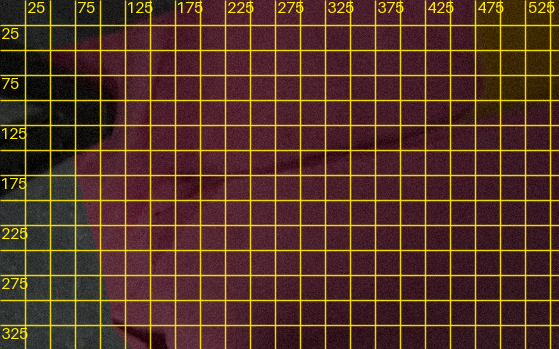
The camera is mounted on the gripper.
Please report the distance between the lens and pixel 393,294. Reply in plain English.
The depth of pixel 393,294 is 10.2 cm.
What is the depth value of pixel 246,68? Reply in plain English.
Pixel 246,68 has a depth from the camera of 10.9 cm.
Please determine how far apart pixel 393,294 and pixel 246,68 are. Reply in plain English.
As the crow flies, pixel 393,294 to pixel 246,68 is 6.7 cm.
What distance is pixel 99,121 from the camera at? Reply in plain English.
Relative to the camera, pixel 99,121 sits at a depth of 11.2 cm.
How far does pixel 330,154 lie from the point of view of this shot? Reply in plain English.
The z-distance from the camera to pixel 330,154 is 10.9 cm.
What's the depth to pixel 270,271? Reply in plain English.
The camera sees pixel 270,271 at a depth of 10.9 cm.
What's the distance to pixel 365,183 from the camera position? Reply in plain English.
In this image, the depth of pixel 365,183 is roughly 10.1 cm.
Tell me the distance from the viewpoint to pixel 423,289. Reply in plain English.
From the lens, pixel 423,289 is about 10.0 cm away.
